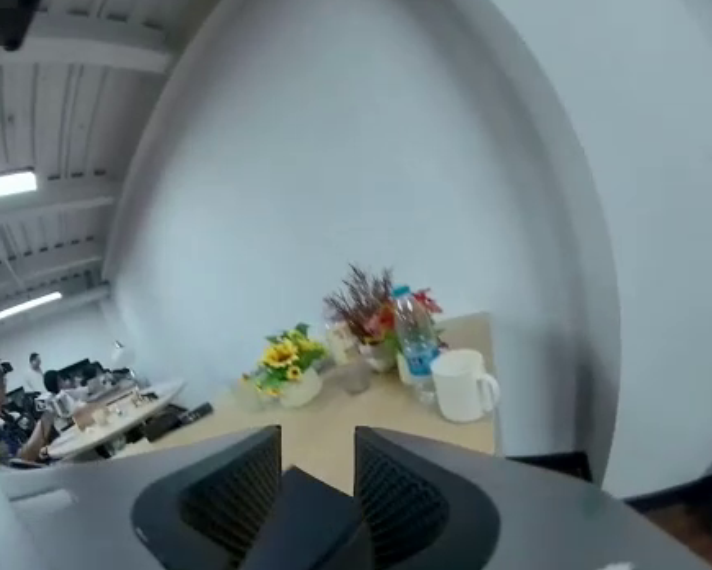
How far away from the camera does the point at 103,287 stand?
3329 mm

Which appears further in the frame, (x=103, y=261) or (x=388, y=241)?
(x=103, y=261)

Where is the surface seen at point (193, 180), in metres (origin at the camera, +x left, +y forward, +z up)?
(1.082, 1.427, 0.740)

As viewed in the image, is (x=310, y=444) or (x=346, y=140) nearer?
(x=310, y=444)

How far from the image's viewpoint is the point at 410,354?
43.3 centimetres

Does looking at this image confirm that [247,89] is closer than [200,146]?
Yes

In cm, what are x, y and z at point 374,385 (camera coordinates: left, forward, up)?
(-4.8, 58.3, -24.8)

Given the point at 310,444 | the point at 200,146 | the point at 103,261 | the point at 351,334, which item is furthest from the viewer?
the point at 103,261

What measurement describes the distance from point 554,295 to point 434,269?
0.437 metres

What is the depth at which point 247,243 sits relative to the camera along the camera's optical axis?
1.341m

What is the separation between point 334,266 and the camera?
3.705ft

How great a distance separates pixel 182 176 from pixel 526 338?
2214mm

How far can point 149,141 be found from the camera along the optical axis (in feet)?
5.029

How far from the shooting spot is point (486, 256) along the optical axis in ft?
2.763

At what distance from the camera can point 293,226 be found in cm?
117.3

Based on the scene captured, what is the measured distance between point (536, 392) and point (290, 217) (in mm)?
1331

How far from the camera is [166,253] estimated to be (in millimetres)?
1798

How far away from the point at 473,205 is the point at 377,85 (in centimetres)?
57.7

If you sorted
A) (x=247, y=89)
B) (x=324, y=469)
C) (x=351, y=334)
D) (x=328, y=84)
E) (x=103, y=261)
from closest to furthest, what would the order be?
(x=324, y=469)
(x=351, y=334)
(x=328, y=84)
(x=247, y=89)
(x=103, y=261)

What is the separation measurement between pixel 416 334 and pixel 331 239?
76.5 cm

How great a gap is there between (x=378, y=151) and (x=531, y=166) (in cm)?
53.4

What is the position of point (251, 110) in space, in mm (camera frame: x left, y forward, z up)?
(515, 1090, 926)

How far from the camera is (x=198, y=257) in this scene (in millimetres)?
1594
